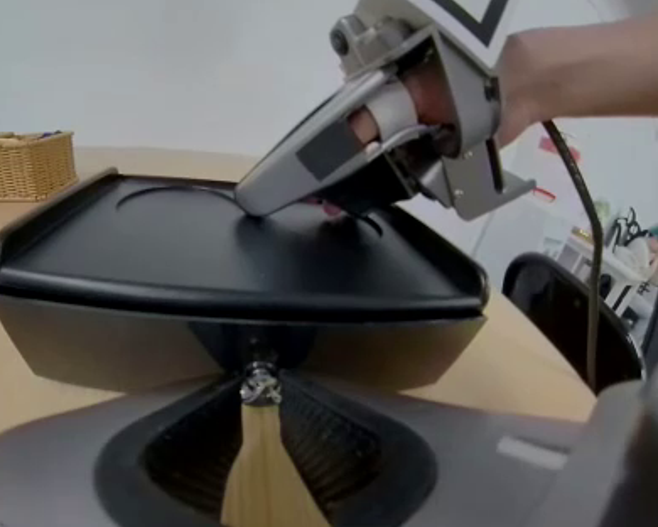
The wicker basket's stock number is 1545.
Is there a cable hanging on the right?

Yes, a dark cable hangs down on the right side.

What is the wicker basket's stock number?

It is 1545.

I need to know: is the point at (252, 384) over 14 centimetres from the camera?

no

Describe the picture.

A hand in a grey gripper device reaches onto a black-topped object on a light wooden table, with a wicker basket at the left and a black chair at the right.

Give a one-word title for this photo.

Gripping

